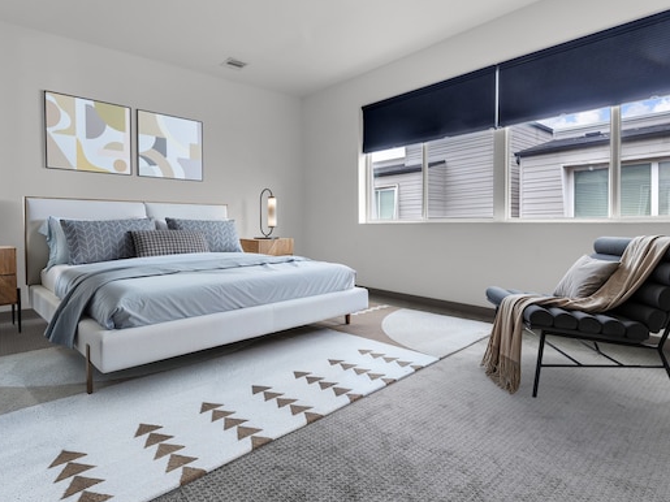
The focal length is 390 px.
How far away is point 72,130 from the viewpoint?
13.8ft

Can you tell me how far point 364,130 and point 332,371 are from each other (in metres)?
3.63

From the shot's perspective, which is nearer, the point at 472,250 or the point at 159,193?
the point at 472,250

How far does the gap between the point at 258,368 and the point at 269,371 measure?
0.31ft

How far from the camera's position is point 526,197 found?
371 cm

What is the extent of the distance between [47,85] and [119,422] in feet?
12.3

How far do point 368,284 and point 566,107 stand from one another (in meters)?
3.00

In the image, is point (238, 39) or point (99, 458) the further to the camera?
point (238, 39)

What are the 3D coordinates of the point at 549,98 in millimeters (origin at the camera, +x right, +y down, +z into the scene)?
(1927, -1371, 3393)

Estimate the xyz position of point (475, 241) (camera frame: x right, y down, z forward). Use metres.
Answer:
(1.45, -0.10, 3.96)

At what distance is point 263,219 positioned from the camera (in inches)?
228

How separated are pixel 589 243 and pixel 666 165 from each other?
0.79 meters

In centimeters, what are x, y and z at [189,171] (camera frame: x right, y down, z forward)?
(-181, -100, 501)

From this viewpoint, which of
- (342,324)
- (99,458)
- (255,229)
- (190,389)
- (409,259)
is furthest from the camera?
(255,229)

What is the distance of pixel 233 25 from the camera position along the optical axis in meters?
3.89

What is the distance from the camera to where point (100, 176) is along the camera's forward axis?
4.41 metres

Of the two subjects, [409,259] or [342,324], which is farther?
[409,259]

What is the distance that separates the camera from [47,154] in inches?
162

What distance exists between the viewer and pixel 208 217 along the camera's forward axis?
4968 mm

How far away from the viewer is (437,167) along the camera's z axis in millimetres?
4529

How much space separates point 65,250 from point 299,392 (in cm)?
267

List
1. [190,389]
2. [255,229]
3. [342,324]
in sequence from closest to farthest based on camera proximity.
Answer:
[190,389] < [342,324] < [255,229]

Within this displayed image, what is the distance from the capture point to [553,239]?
338cm
